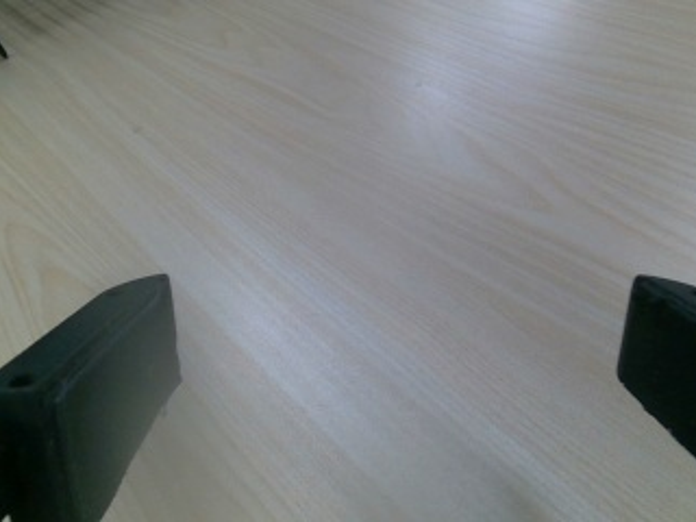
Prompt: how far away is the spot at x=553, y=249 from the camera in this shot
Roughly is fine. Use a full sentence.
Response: The distance between the lens and the spot at x=553, y=249 is 19cm.

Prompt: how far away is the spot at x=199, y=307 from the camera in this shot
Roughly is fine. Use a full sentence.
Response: The distance between the lens and the spot at x=199, y=307 is 18cm.

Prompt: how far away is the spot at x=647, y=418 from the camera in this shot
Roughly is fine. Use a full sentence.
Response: The distance between the lens and the spot at x=647, y=418 is 14cm.

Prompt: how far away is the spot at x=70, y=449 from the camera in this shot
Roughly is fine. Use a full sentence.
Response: The distance between the lens and the spot at x=70, y=449 is 6cm.

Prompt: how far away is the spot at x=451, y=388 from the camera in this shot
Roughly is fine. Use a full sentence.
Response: The distance between the lens and the spot at x=451, y=388 is 15cm.

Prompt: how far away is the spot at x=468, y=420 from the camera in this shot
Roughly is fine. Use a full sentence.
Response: The distance between the lens and the spot at x=468, y=420 is 15cm.

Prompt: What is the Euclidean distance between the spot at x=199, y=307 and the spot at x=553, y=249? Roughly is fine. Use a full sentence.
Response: The direct distance between the spot at x=199, y=307 and the spot at x=553, y=249 works out to 14cm.

